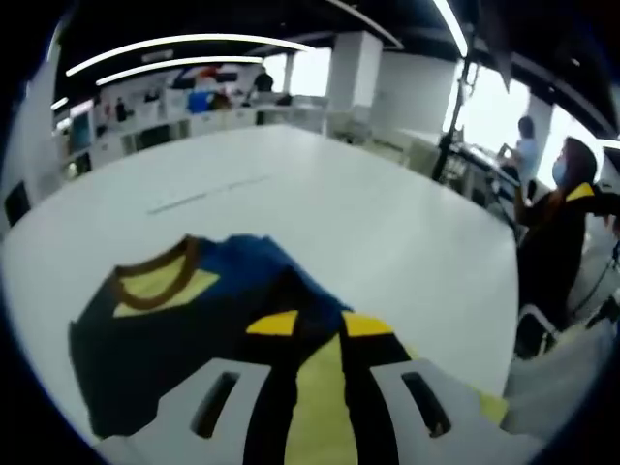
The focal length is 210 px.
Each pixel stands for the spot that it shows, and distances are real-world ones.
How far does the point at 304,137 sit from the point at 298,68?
192.83 inches

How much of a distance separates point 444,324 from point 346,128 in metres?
3.487

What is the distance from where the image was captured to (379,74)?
3.735 m

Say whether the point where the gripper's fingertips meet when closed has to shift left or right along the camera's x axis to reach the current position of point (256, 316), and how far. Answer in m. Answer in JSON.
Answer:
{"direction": "left", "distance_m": 0.055}

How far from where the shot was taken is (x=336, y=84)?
3.598m

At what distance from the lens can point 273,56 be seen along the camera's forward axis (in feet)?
13.375

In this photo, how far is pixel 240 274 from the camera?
0.215m

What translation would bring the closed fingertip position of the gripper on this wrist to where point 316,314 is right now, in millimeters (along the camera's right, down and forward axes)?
(2, 33, 61)

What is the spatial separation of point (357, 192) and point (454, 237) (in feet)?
0.757

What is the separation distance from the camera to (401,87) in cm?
359.7

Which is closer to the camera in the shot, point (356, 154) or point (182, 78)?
point (356, 154)

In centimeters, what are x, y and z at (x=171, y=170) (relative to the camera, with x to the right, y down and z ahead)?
(-40.1, -15.7, 45.2)

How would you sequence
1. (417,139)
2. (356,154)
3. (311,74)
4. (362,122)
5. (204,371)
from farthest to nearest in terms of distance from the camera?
(311,74) → (362,122) → (417,139) → (356,154) → (204,371)

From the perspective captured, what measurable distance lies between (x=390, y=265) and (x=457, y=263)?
0.134 metres

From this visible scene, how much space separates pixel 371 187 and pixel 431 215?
157 millimetres

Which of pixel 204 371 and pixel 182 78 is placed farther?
pixel 182 78

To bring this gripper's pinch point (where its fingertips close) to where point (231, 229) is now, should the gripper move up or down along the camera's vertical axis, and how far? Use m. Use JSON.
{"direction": "up", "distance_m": 0.047}

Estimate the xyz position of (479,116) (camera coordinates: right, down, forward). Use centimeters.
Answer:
(274.9, -187.1, 231.1)

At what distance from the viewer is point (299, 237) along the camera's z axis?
11.70 inches

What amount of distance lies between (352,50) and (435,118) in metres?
2.247

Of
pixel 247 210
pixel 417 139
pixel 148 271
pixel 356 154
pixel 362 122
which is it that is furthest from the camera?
pixel 362 122

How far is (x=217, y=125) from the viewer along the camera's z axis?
1840mm

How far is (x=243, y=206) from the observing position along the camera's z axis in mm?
344

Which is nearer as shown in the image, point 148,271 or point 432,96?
point 148,271

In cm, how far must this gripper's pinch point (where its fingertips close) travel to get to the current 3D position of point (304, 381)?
8.1

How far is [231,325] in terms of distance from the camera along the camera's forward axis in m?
0.167

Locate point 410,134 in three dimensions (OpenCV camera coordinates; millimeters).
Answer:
(990, -987, 1886)
